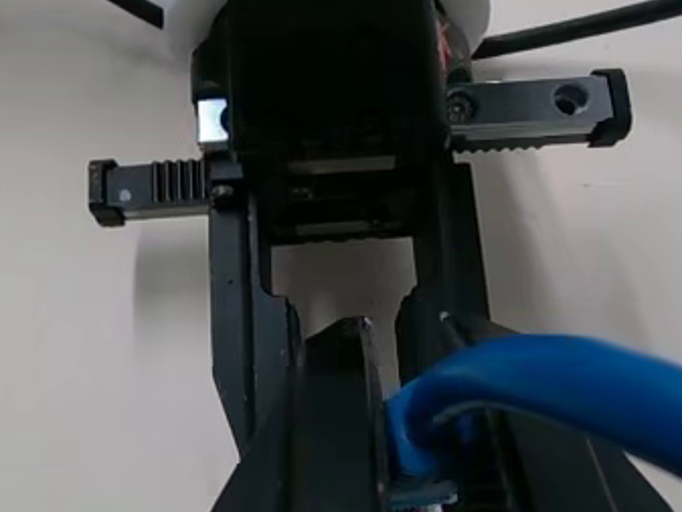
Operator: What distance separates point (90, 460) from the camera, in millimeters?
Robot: I'd estimate 181 mm.
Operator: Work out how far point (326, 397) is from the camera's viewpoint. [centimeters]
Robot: That's 7.6 cm.
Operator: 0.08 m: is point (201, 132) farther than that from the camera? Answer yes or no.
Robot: Yes.
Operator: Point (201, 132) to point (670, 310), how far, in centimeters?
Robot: My estimate is 12.1 cm.
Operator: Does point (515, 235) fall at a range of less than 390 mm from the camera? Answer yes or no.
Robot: Yes.
